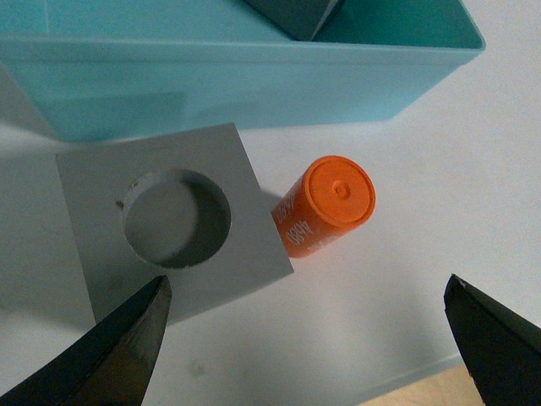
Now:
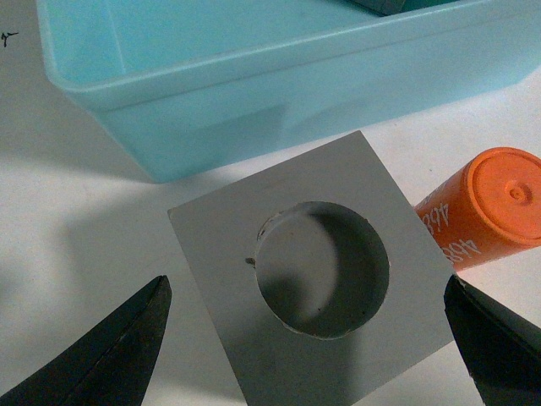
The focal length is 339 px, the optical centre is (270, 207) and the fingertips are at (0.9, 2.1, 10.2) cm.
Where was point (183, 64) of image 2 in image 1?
[86, 38]
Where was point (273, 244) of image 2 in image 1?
[145, 198]
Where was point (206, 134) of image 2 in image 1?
[109, 104]
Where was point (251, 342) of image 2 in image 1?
[105, 264]
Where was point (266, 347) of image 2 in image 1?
[117, 269]
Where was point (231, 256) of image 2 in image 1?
[104, 198]
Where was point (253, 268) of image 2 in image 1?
[120, 210]
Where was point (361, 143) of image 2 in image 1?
[231, 132]
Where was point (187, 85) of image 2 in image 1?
[89, 56]
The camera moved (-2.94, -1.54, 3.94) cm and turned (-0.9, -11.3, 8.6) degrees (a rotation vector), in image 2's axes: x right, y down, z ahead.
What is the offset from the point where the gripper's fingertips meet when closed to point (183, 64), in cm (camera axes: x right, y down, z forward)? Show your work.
Match in image 1: (86, 38)
Lens distortion: small
Corrected for the turn = (86, 38) rotated by (0.9, 11.3, -8.6) degrees = (143, 69)
Disparity in x = 143 - 183 = -40 px
Pixels from centre = 143 - 270 = -127 px
Depth = (focal length * move right - pixels from centre * move ahead) / disparity = (339 * (-2.94) - (-127) * 3.94) / (-40) = (-996.66 - (-500.38)) / (-40) = -496.28 / (-40) = 12.4 cm
Right of the camera = (x - centre x) * depth / focal length = (183 - 270) * 12.4 / 339 = -3.2 cm
Down from the camera = (y - centre y) * depth / focal length = (64 - 207) * 12.4 / 339 = -5.2 cm
From the fingertips = (right, down, depth) - fingertips = (-3.2, -5.2, 12.4) - (0.9, 2.1, 10.2) = (-4.1, -7.3, 2.2) cm
Between the fingers? no
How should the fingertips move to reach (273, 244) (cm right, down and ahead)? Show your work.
Match in image 1: (145, 198)
Lens distortion: small
Corrected for the turn = (145, 198) rotated by (0.9, 11.3, -8.6) degrees = (216, 206)
Disparity in x = 216 - 273 = -57 px
Pixels from centre = 216 - 270 = -54 px
Depth = (focal length * move right - pixels from centre * move ahead) / disparity = (339 * (-2.94) - (-54) * 3.94) / (-57) = (-996.66 - (-212.76)) / (-57) = -783.9 / (-57) = 13.8 cm
Right of the camera = (x - centre x) * depth / focal length = (273 - 270) * 13.8 / 339 = 0.1 cm
Down from the camera = (y - centre y) * depth / focal length = (244 - 207) * 13.8 / 339 = 1.5 cm
From the fingertips = (right, down, depth) - fingertips = (0.1, 1.5, 13.8) - (0.9, 2.1, 10.2) = (-0.8, -0.6, 3.6) cm
Between the fingers? no
